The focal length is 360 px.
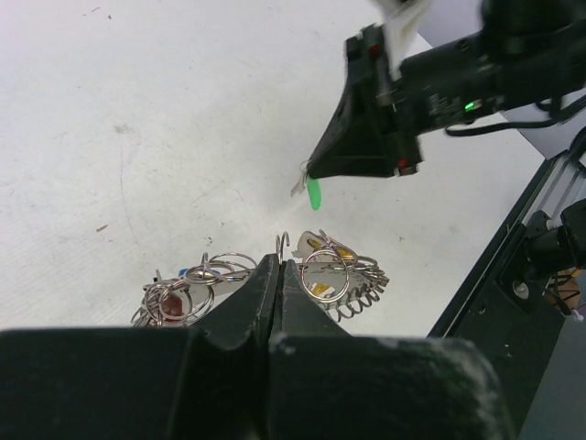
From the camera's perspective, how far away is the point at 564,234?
50.2 cm

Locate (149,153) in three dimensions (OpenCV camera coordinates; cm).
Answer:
(-17.0, -8.5, 43.0)

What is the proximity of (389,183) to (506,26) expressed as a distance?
33.2 cm

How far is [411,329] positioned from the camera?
0.454 metres

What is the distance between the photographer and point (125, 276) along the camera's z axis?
0.367 metres

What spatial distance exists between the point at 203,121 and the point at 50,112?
174mm

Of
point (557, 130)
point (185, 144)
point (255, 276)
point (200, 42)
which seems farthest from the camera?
point (557, 130)

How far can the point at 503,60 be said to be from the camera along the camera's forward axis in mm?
224

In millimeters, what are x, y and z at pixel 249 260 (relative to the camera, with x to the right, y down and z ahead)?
(-48, 42, 418)

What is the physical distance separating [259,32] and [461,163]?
401 millimetres

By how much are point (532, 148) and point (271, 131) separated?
54.8 cm

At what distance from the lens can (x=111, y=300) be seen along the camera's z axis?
1.158ft

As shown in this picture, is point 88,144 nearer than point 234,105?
Yes

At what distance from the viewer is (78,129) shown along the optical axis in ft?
1.355

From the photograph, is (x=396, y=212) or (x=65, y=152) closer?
(x=65, y=152)

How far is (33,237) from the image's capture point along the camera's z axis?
0.352 m

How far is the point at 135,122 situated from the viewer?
44.1 cm

